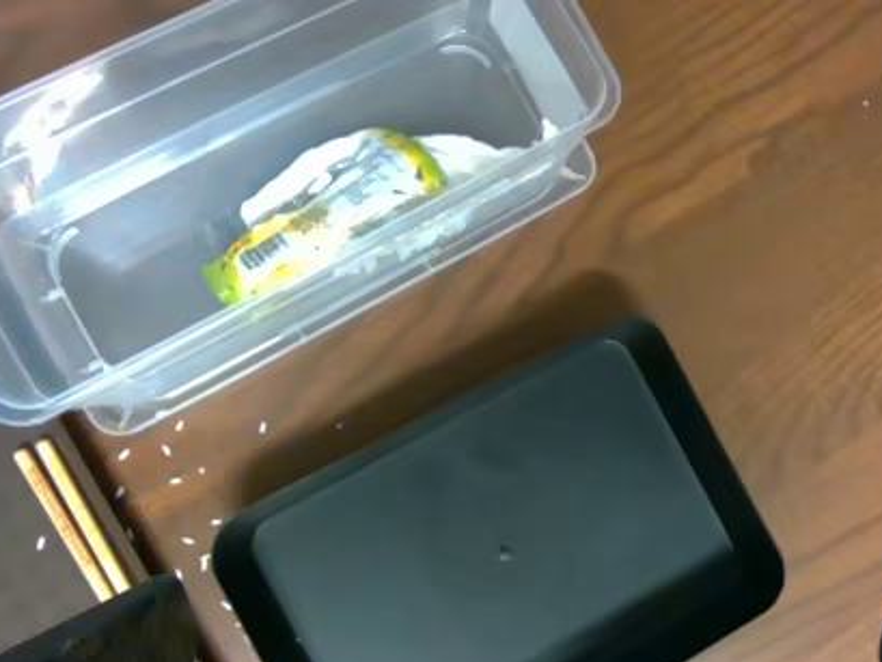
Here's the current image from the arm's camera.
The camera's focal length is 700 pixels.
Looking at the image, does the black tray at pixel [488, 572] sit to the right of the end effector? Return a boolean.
False
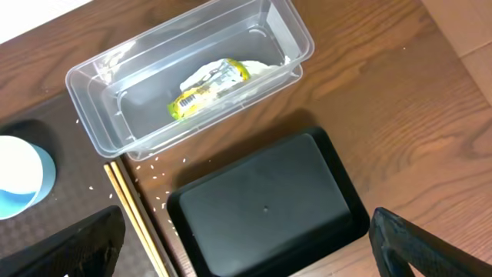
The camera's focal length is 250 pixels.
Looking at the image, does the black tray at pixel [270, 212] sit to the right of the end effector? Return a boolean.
True
